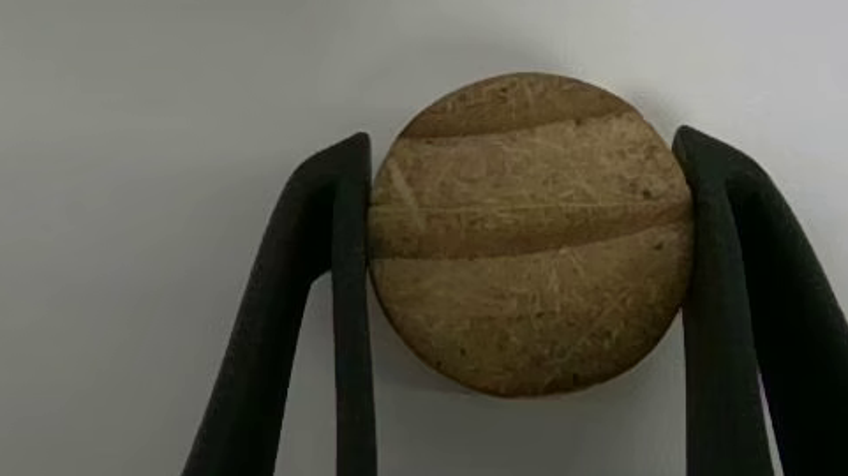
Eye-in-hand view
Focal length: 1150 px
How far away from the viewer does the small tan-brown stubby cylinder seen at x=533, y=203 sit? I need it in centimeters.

Roughly 10.5 centimeters.

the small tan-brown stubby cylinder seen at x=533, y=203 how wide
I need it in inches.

Roughly 1.2 inches.

